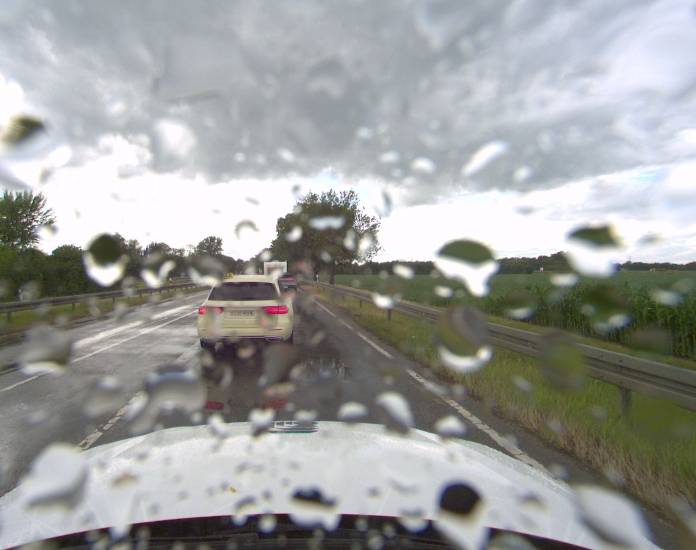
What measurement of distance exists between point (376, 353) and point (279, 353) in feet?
5.85

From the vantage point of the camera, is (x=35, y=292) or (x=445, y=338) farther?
(x=35, y=292)

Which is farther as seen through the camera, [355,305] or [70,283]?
[70,283]

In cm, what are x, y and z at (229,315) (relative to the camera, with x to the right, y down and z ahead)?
(-213, 70, 687)

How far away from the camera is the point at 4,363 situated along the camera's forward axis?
20.3ft

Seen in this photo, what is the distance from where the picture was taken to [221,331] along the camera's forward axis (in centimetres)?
677

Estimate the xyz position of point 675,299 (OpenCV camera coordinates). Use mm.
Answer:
(8445, 631, 12411)

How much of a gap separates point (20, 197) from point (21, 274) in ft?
50.4

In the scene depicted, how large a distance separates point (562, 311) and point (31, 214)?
166 feet

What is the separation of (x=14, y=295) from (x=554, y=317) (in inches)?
1475

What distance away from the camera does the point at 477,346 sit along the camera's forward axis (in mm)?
8296

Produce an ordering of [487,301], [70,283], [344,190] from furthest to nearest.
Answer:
[344,190] → [70,283] → [487,301]

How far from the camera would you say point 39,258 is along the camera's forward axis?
108 feet

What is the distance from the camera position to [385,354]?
747 cm

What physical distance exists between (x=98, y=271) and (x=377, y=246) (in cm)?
3040

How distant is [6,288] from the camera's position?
28.7 meters

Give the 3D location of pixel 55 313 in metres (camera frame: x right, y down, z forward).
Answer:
(-11.76, 1.53, 14.44)

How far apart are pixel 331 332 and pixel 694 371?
25.6 ft

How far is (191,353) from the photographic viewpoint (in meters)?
7.01

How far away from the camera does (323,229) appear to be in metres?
50.0

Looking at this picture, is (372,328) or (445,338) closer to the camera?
(445,338)

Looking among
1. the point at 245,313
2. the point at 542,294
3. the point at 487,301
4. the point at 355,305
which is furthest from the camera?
the point at 487,301

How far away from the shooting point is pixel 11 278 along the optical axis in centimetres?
2897
